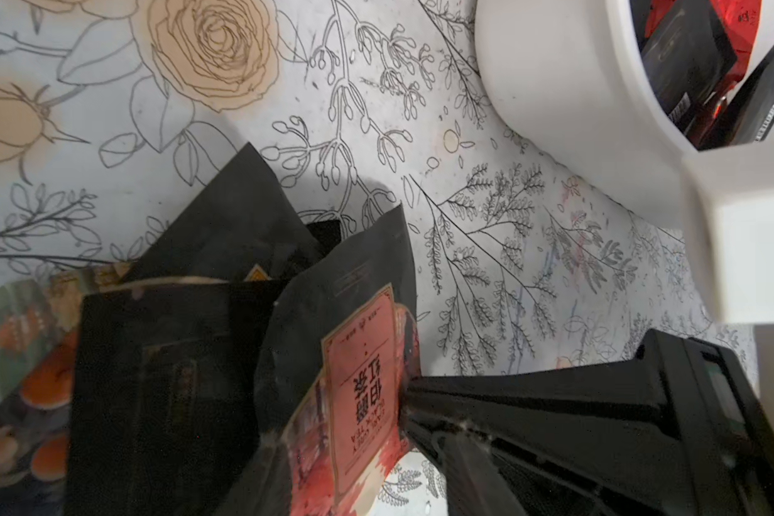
**How far do I shift left or right to line up with the dark tea bag at column 686, row 50? Round it.**
Around 0.15 m to the right.

**If the hand keeps moving straight where it points, how far until the fingertips are level with the dark tea bag at column 686, row 50? Round it.**
It's 0.14 m.

**From the hand camera, give the dark tea bag at column 686, row 50's vertical offset from the gripper centerline. Round it.**
Just 0.07 m up.

